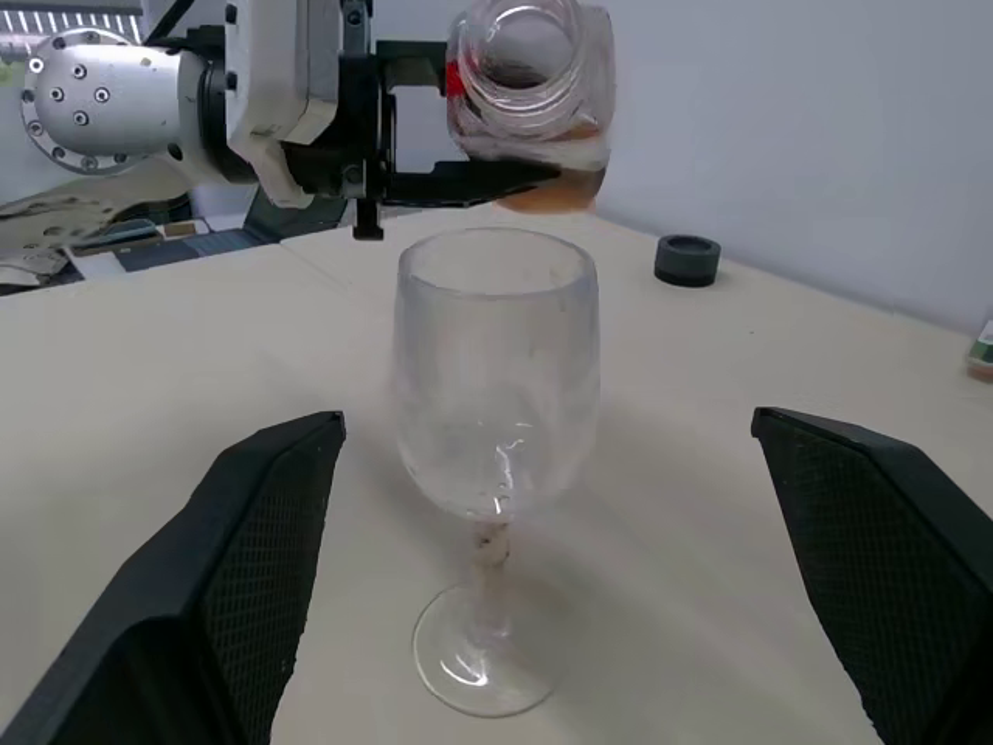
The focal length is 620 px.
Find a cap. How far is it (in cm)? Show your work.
Position in the image: (688, 259)
Endpoints: (656, 256), (718, 266)
Apparent size = √((718 − 656)² + (266 − 256)²) = 63 px
True size ≈ 5.7 cm
Depth = focal length × true size ÷ apparent size = 620 × 5.7 ÷ 63 = 56.1 cm
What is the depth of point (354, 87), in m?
0.21
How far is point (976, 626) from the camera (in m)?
0.06
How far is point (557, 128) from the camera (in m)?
0.20
